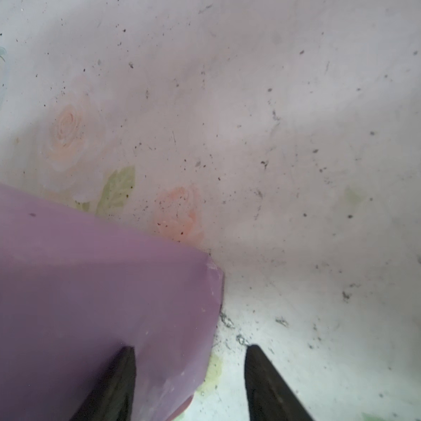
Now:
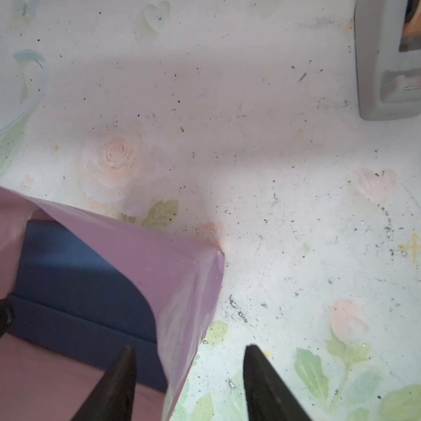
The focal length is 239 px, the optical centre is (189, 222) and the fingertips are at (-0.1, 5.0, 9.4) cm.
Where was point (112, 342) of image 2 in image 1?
out of view
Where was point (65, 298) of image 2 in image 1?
out of view
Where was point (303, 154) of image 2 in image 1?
[318, 23]
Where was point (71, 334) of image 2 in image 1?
out of view
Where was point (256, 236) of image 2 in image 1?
[250, 194]
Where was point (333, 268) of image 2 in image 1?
out of view
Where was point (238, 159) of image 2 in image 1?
[207, 76]
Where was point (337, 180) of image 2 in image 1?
[402, 41]
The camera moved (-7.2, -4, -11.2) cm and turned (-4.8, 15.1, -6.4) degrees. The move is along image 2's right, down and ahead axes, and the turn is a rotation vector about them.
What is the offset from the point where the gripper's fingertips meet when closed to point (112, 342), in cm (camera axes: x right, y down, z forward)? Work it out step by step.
In image 1: out of view, so can't triangulate
Estimated depth: about 14.9 cm
Right of the camera: about -4.8 cm
Down from the camera: about 6.9 cm
Offset = (right, down, depth) - fingertips = (-4.8, 6.9, 14.9) - (-0.1, 5.0, 9.4) = (-4.7, 1.9, 5.5) cm
Between the fingers? no
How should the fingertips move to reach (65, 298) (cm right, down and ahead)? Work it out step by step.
In image 1: out of view, so can't triangulate
Estimated depth: about 15.8 cm
Right of the camera: about -8.2 cm
Down from the camera: about 4.7 cm
Offset = (right, down, depth) - fingertips = (-8.2, 4.7, 15.8) - (-0.1, 5.0, 9.4) = (-8.1, -0.3, 6.4) cm
Between the fingers? no
